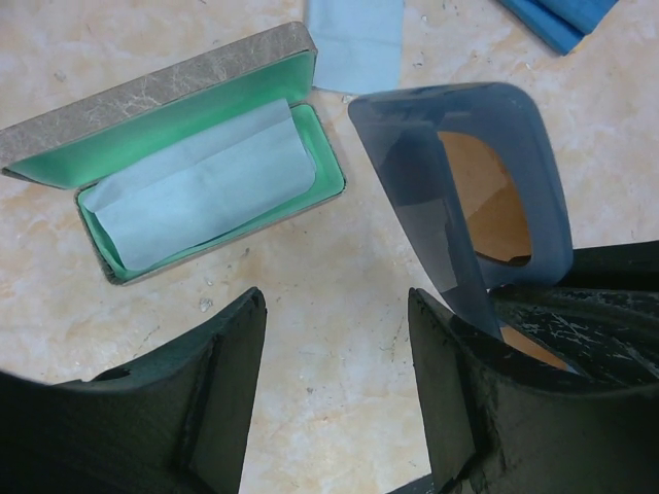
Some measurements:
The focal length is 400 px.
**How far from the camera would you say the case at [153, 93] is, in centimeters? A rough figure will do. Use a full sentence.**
Relative to the camera, the case at [153, 93] sits at a depth of 18 cm.

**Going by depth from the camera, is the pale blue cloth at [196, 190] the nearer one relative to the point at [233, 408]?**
No

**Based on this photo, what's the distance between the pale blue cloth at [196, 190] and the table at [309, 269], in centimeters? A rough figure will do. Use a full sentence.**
Measured point to point, the pale blue cloth at [196, 190] and the table at [309, 269] are 9 cm apart.

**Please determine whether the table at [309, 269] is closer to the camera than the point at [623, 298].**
No

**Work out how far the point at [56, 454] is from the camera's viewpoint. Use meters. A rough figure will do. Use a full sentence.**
In this image, the depth of the point at [56, 454] is roughly 0.05 m.

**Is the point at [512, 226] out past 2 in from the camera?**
Yes

